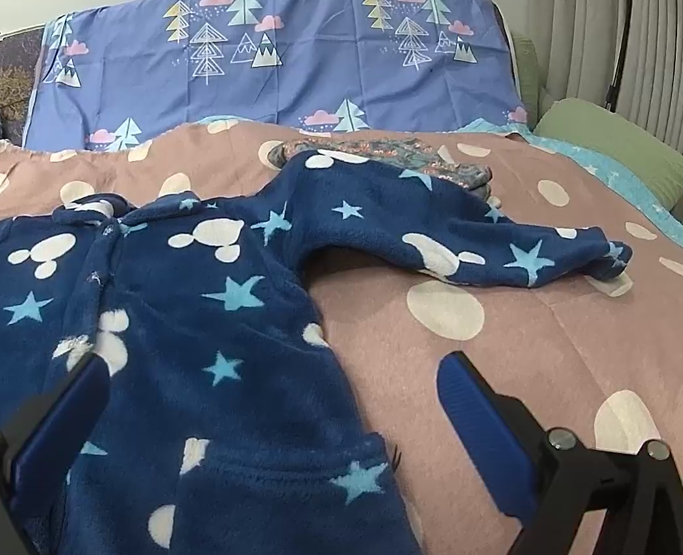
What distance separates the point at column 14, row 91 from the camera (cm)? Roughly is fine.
81 centimeters

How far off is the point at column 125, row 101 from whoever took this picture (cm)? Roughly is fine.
90 centimeters

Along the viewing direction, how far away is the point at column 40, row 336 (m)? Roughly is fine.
0.25 meters

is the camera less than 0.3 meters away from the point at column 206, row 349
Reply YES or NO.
YES

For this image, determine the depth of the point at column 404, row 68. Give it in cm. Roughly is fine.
102 centimeters

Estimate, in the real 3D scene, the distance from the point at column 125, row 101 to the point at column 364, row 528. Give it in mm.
1118 millimeters

